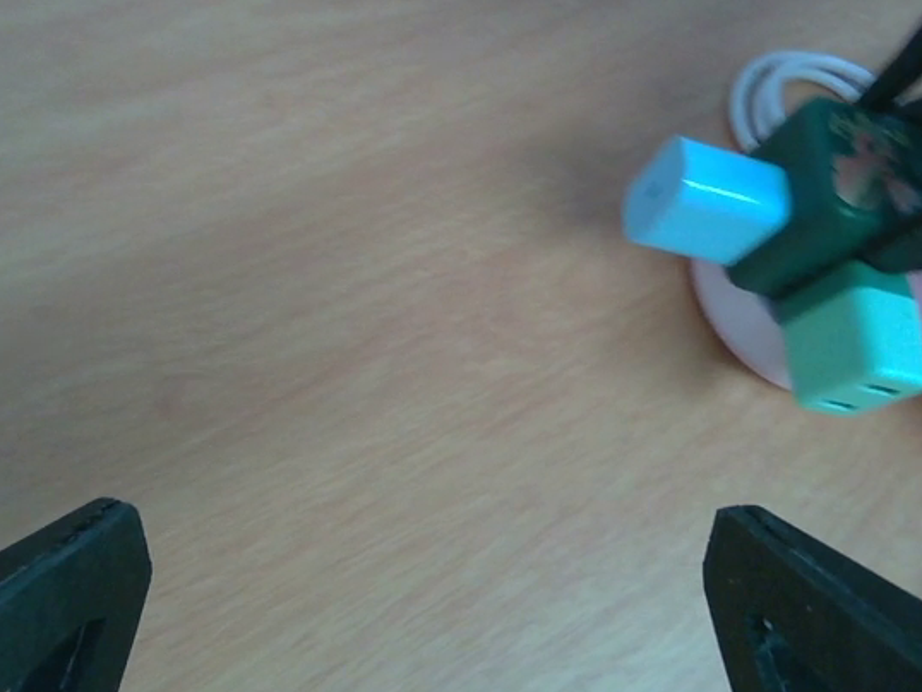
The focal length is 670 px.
To stop the pale blue plug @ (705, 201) from being pushed sideways into the dark green socket block @ (861, 167), which side of the pale blue plug should a stopper go on, right or left, as the camera sees it?
a: right b: left

a

Sweeping the dark green socket block @ (861, 167) closer to the pale blue plug: fingers go on which side of the dark green socket block @ (861, 167), right or left, in the camera view?
a: right b: left

a

